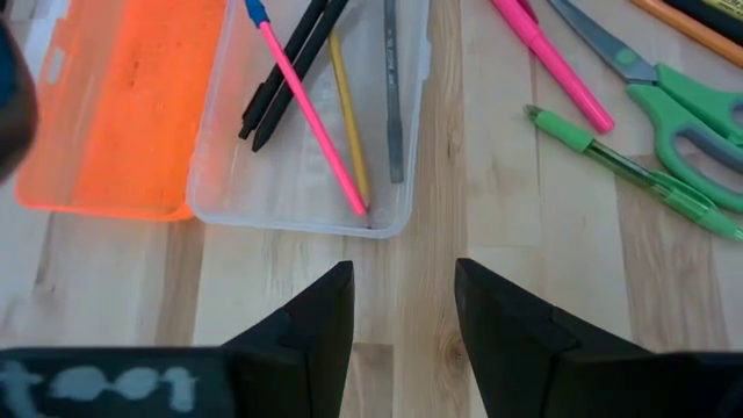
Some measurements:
Which direction, left or right from the camera's perspective, does the yellow pencil near (339, 67) travel if someone pushes it directly toward the pink pen near (519, 19)?
=> right
If this photo were flipped top-to-bottom, which side of the pink pen near (519, 19) would the yellow pencil near (339, 67) be on: right or left?
=> left
